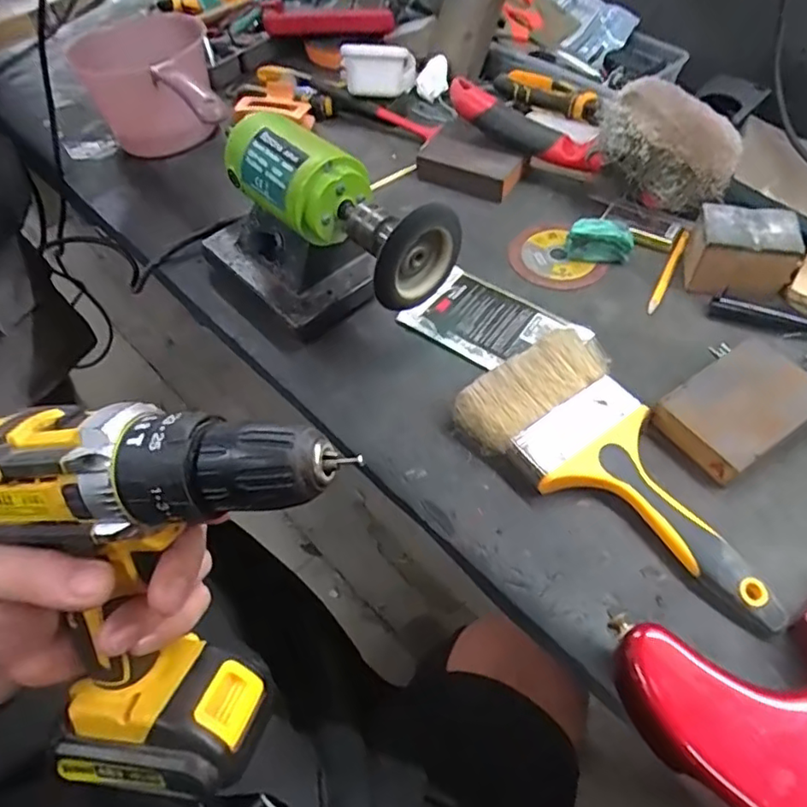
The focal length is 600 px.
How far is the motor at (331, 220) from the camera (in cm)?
48.4
